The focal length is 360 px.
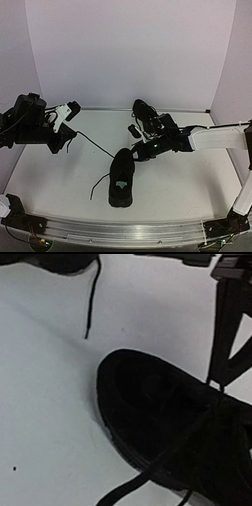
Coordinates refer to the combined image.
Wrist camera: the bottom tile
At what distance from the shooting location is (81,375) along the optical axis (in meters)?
0.448

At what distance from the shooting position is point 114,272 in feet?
1.750

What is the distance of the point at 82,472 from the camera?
387 mm

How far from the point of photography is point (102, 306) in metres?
0.500

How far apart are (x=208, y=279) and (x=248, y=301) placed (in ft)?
0.912

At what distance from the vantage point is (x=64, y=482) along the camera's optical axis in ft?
1.253

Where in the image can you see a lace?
(155,466)

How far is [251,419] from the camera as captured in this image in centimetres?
29.3

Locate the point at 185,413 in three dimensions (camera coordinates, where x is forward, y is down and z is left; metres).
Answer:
(0.330, 0.030, -0.055)

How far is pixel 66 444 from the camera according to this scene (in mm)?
403

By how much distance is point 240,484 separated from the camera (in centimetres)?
28.5

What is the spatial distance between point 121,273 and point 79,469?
0.974 ft

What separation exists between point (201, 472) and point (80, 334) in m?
0.254

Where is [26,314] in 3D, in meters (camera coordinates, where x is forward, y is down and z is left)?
(0.506, -0.096, 0.143)

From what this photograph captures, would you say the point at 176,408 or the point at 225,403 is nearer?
the point at 225,403

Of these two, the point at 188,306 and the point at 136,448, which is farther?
the point at 188,306

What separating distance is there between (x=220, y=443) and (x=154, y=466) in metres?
0.082

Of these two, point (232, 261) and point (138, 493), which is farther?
point (138, 493)
